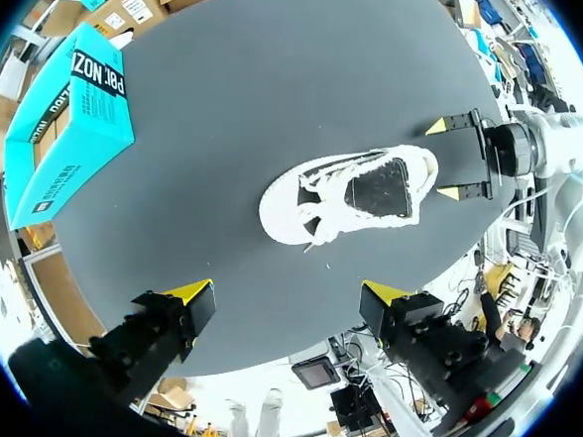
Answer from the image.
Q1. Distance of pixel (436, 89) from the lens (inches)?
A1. 10.9

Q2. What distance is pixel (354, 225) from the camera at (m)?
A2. 0.220

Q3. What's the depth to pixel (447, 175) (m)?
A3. 0.307

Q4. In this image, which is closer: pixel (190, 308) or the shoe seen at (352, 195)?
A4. pixel (190, 308)

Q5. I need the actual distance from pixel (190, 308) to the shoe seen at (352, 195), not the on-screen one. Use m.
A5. 0.181

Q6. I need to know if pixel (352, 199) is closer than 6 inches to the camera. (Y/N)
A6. N.

